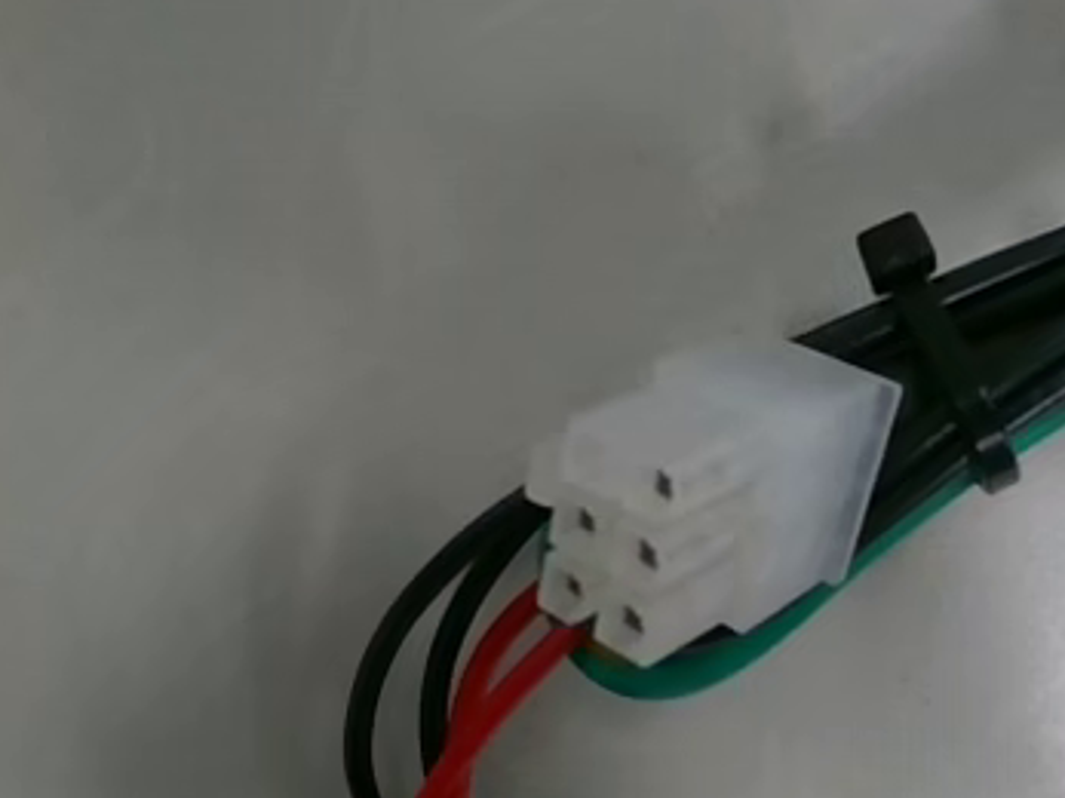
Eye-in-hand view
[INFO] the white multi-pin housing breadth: 1.7 cm
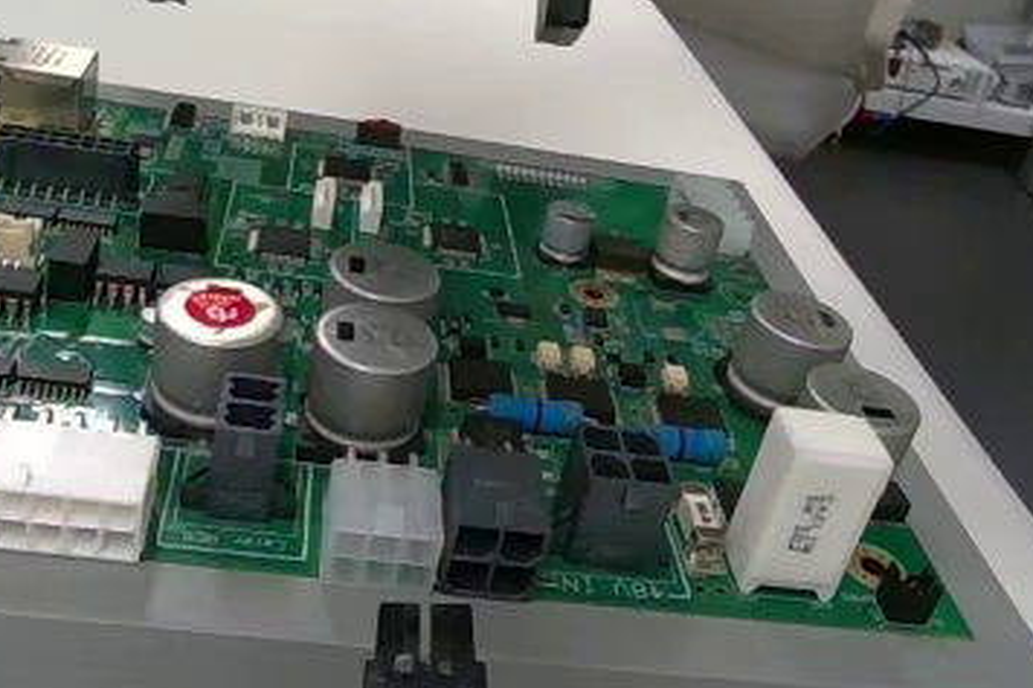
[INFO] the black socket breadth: 1.3 cm
